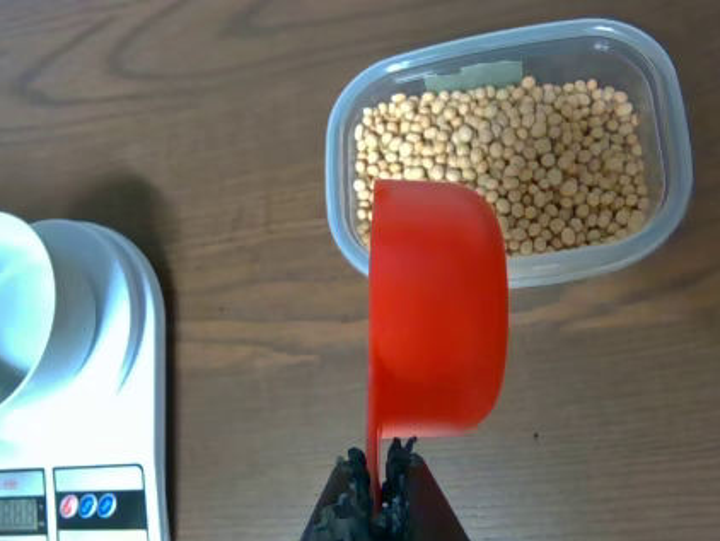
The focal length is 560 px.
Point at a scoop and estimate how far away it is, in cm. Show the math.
Location: (439, 279)
Edge pixels: (371, 333), (506, 335)
Span in pixels = sqrt((506 - 371)**2 + (335 - 333)**2) = 135 px
Real span ~ 2.4 cm
Distance = focal length * real span / span in pixels = 560 * 2.4 / 135 = 10.0 cm
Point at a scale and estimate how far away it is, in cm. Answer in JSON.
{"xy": [58, 466], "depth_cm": 34.4}
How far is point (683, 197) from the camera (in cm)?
22.5
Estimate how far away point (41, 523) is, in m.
0.34
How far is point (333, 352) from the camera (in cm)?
33.1
